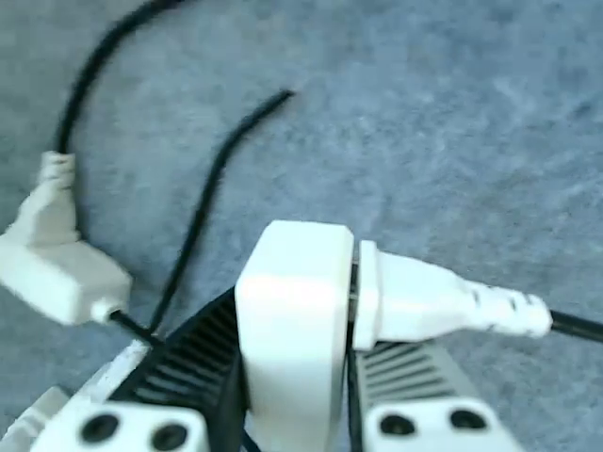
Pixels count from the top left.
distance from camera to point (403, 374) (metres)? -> The camera is 0.09 m from point (403, 374).
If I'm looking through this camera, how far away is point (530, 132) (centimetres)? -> That's 15 cm.
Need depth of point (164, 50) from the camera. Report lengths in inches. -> About 6 in from the camera.
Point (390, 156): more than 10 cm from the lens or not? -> yes
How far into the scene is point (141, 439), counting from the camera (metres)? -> That's 0.07 m.
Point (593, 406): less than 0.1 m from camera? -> no
